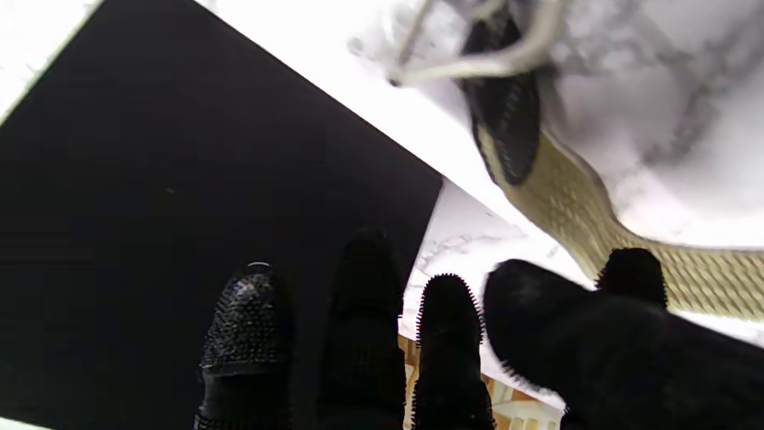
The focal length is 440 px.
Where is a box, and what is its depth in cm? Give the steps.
Pixel: (142, 199)
Endpoints: (53, 428), (299, 75)
Apparent size = sqrt((299 - 53)^2 + (428 - 75)^2) = 430 px
Actual size: about 14.2 cm
Distance = focal length * actual size / apparent size = 440 * 14.2 / 430 = 14.5 cm
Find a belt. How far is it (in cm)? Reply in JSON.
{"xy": [745, 280], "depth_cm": 18.5}
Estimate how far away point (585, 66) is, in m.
0.135
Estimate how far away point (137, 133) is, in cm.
14.3
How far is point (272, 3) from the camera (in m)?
0.149
